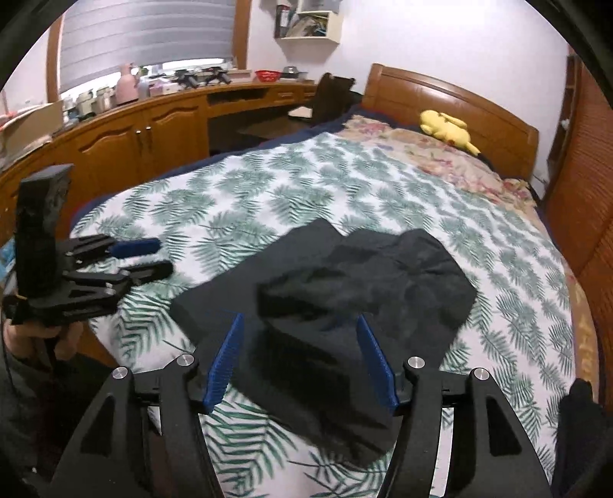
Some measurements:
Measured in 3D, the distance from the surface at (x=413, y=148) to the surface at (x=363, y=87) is 34.8 inches.
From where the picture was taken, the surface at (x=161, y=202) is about 19.7 inches away.
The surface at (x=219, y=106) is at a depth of 42.7 inches.
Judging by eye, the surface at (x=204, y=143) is 44.5 inches from the camera.
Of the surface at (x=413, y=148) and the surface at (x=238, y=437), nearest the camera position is the surface at (x=238, y=437).
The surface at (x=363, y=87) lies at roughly 61.2 inches from the camera.
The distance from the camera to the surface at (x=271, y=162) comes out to 28.3 inches.
